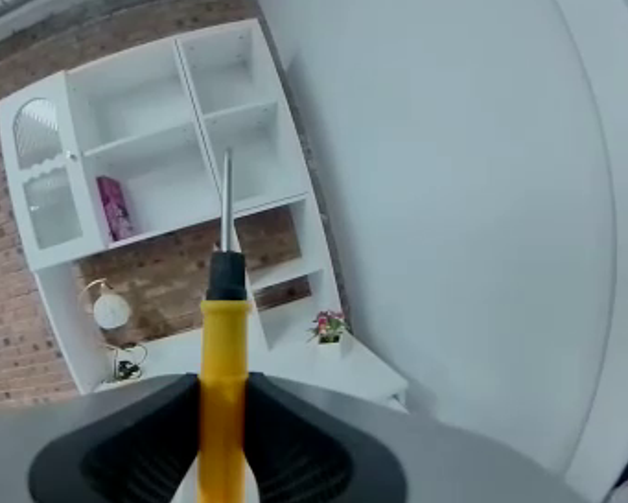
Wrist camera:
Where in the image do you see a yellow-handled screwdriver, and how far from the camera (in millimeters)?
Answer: (221, 391), 97 millimeters
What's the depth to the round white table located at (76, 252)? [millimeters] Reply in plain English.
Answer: I can't see the round white table here.
